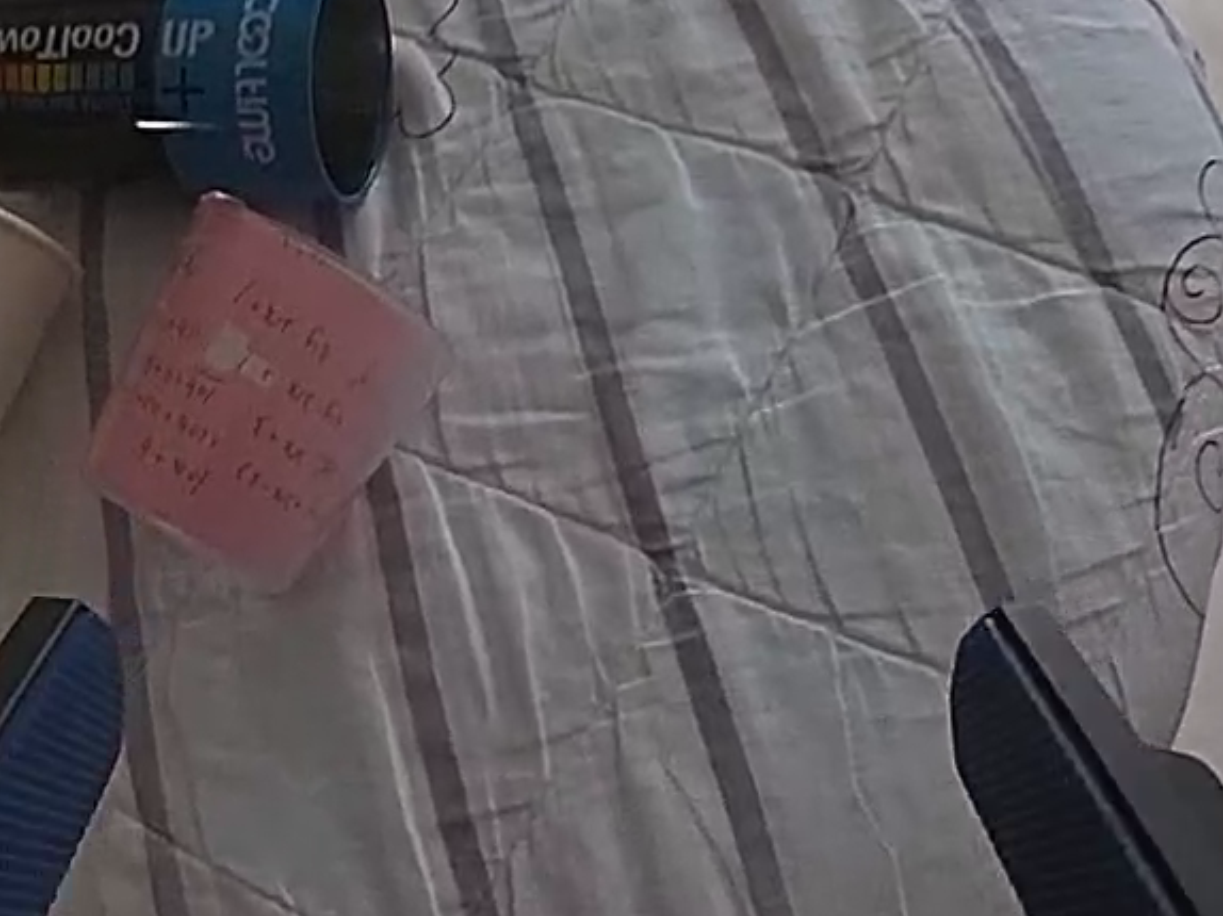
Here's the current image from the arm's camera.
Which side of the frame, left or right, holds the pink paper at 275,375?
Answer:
Left
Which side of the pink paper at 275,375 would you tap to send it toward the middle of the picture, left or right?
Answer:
Left
